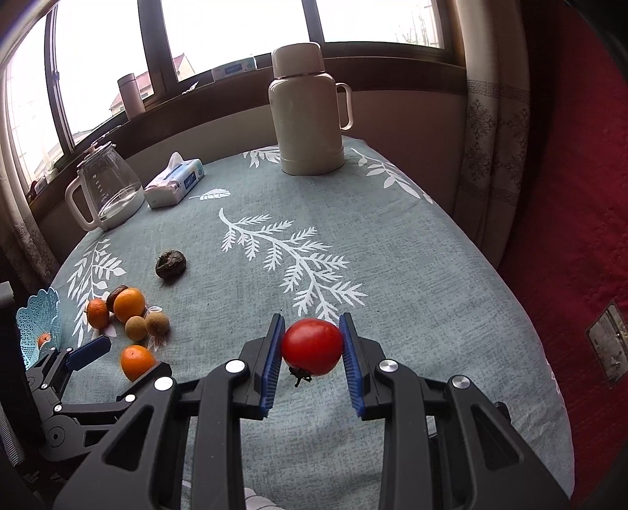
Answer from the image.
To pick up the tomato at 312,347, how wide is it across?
1.1 inches
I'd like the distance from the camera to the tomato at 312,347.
3.8 inches
